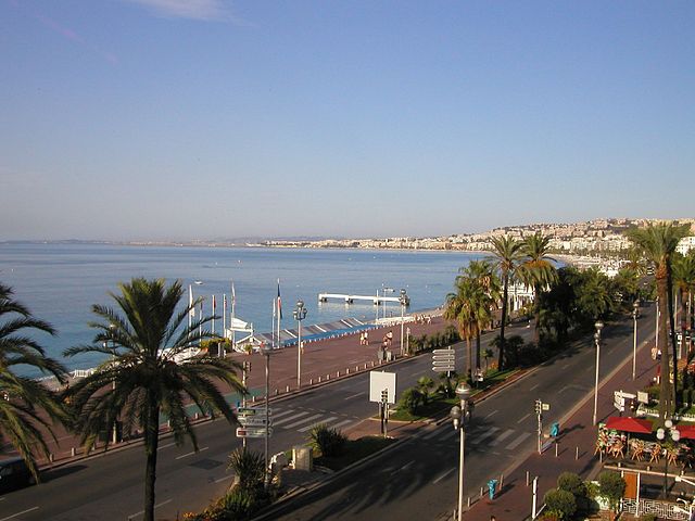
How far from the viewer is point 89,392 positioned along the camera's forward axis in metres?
15.3

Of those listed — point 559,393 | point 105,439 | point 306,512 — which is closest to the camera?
point 105,439

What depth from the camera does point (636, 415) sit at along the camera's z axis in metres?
29.6

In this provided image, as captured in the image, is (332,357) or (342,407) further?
(332,357)

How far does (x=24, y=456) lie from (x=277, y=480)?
854cm

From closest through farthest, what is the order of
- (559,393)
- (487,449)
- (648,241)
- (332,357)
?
1. (487,449)
2. (648,241)
3. (559,393)
4. (332,357)

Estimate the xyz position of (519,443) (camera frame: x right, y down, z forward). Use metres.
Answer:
(7.04, 7.48, 25.69)

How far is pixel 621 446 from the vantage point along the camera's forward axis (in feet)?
77.4

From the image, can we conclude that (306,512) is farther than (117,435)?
No

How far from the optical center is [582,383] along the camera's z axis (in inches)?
1478

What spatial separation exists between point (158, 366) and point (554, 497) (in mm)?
11395

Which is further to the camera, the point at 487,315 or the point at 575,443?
the point at 487,315

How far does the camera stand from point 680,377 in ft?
119

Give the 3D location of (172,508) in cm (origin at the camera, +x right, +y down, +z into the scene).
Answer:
(-515, 729, 1845)

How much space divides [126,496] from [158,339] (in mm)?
6377

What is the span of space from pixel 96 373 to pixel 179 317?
297 centimetres

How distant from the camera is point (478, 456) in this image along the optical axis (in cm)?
2395

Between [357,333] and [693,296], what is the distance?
1299 inches

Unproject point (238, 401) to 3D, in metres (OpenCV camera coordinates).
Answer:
(-5.64, 7.27, 32.47)

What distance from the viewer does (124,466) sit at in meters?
22.6

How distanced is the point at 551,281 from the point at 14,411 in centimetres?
3842

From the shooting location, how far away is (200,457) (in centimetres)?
2339

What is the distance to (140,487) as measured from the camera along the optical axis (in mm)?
20266
